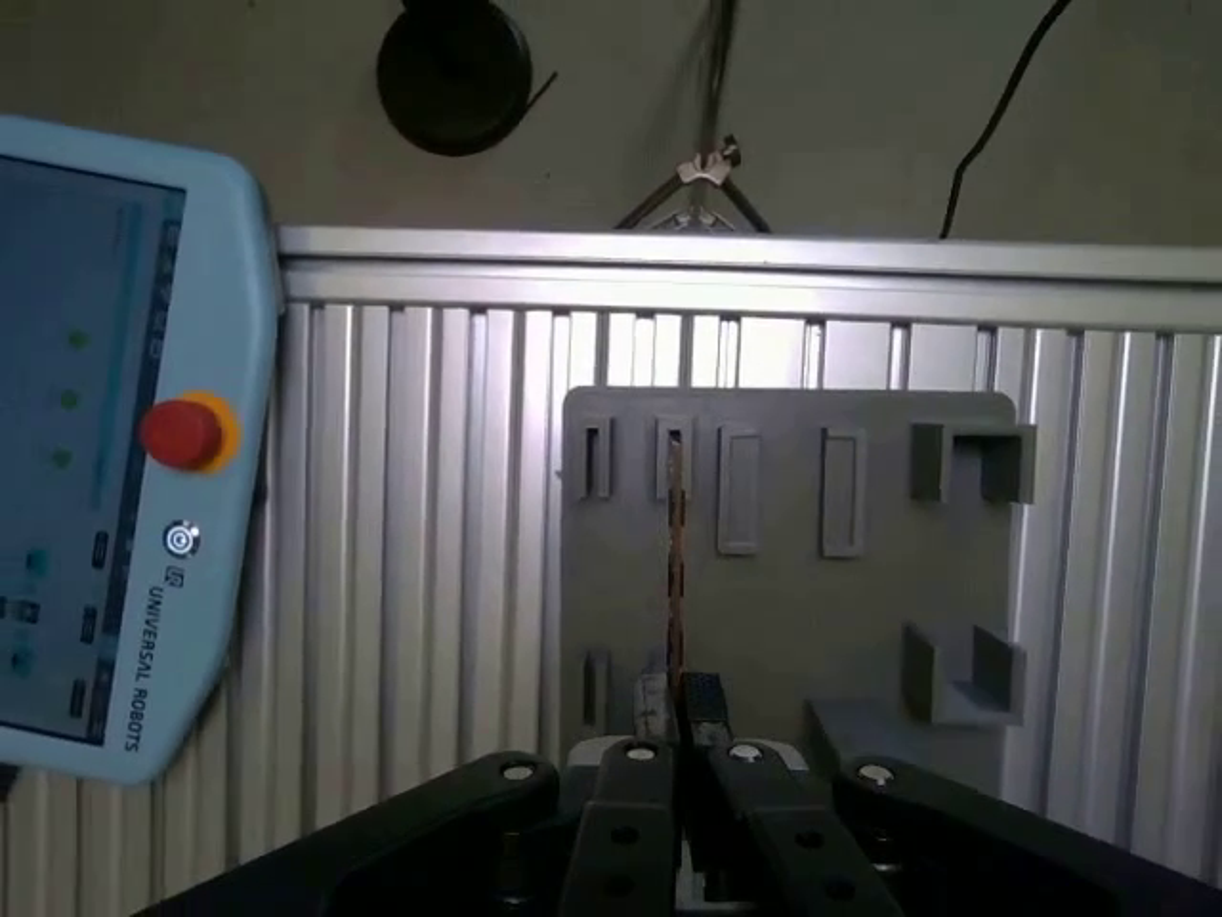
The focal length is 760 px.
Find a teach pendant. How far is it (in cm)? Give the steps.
Position in the image: (96, 440)
Edges: (140, 140), (140, 780)
Size in pixels = 780 - 140 = 640 px
Physical size ~ 29.2 cm
Distance = focal length * physical size / size in pixels = 760 * 29.2 / 640 = 34.7 cm
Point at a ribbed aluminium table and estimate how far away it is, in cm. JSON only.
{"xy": [422, 575], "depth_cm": 36.8}
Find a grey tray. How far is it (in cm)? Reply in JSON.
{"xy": [783, 633], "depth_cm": 35.3}
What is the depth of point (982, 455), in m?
0.344
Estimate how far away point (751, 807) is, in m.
0.102
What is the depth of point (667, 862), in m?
0.087
